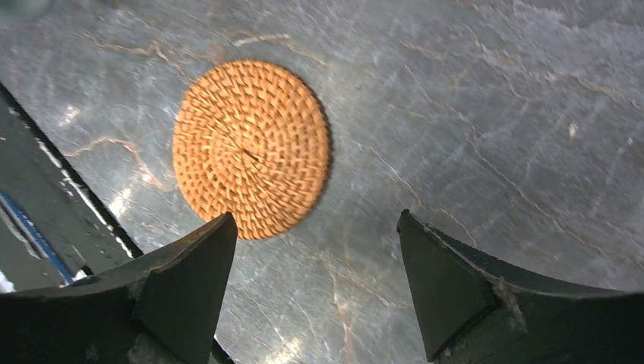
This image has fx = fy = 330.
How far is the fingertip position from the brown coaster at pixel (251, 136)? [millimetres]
The distance from the fingertips to the brown coaster at pixel (251, 136) is 64 millimetres.
